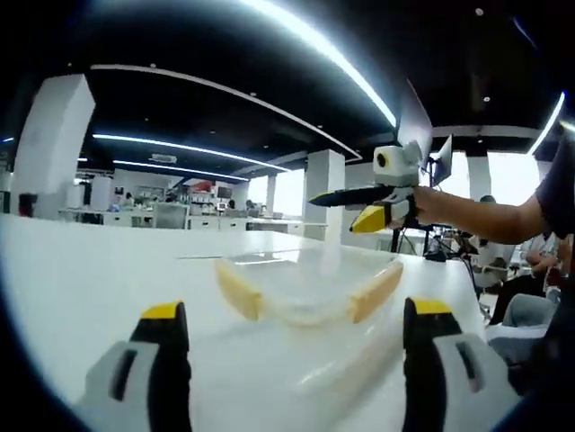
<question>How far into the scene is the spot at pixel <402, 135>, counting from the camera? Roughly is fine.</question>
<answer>2 feet</answer>
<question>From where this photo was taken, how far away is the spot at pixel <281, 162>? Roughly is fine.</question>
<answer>19 feet</answer>
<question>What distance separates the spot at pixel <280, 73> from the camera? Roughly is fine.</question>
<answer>7 feet</answer>
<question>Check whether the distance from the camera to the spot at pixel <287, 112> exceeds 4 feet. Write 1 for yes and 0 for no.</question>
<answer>1</answer>
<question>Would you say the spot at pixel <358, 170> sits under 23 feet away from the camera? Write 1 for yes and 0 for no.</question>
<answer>1</answer>
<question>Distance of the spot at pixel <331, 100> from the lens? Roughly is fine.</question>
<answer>9 feet</answer>
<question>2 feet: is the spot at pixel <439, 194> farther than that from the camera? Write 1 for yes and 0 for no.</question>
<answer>0</answer>
